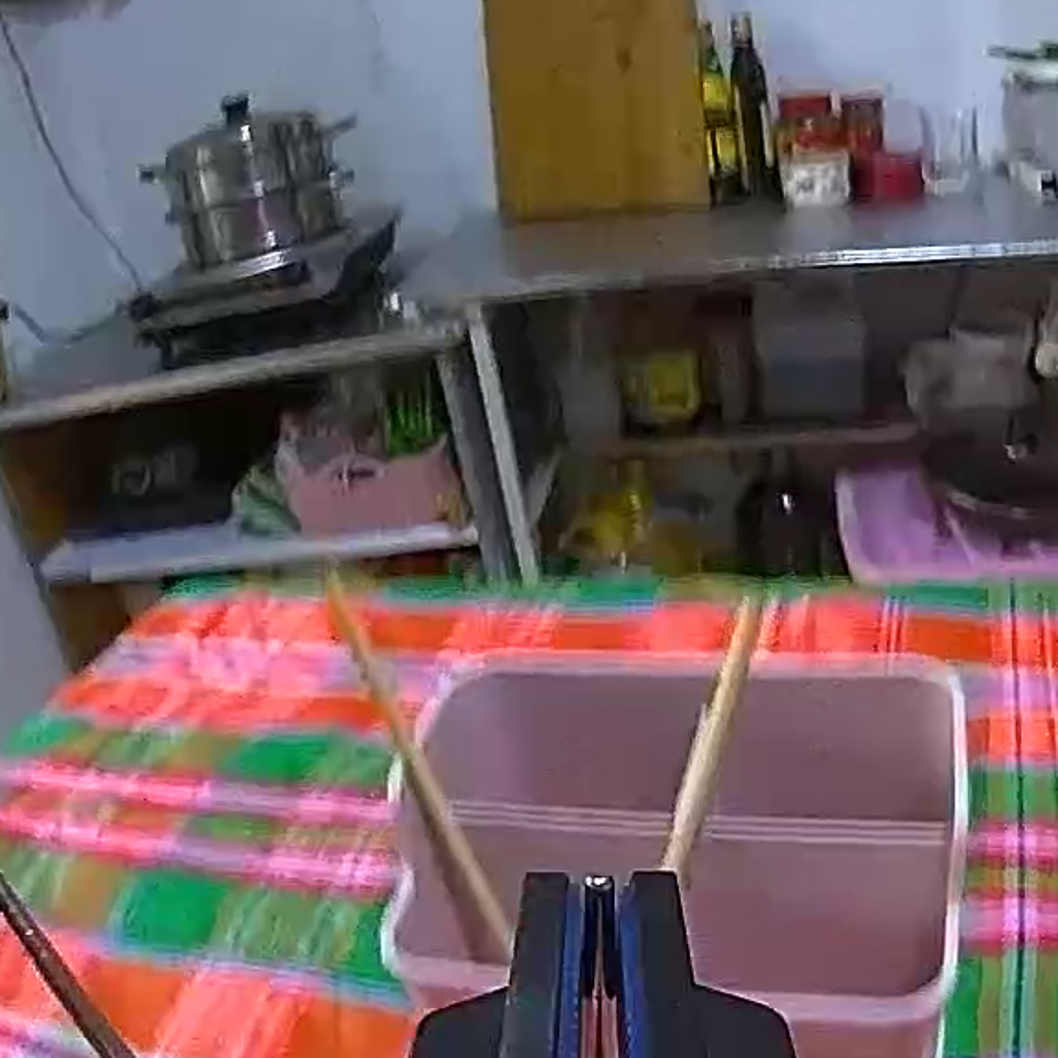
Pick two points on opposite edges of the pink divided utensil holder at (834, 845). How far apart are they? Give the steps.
Physical span ~ 15.4 cm
Edges: (424, 740), (956, 906)
Span in pixels = sqrt((956 - 424)**2 + (906 - 740)**2) = 557 px
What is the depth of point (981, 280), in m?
1.54
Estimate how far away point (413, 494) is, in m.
1.39
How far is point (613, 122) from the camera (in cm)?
150.2
